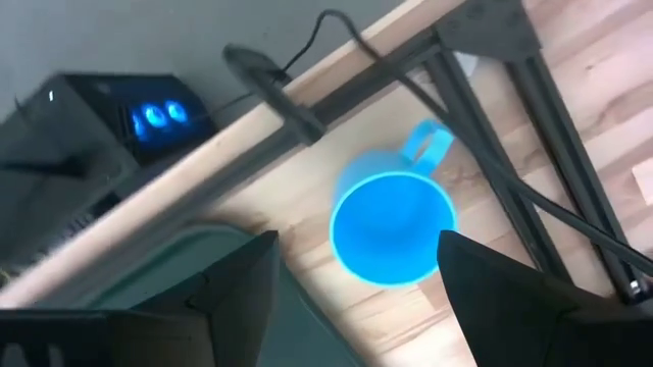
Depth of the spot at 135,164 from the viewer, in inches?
Its depth is about 27.7 inches.
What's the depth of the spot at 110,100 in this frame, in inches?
The camera is 29.0 inches from the spot at 110,100.
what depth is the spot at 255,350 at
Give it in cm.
8.4 centimeters or so.
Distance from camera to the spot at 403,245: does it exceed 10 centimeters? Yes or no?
yes
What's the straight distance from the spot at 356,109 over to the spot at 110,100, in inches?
About 27.8 inches.
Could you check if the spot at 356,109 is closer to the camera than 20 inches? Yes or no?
yes
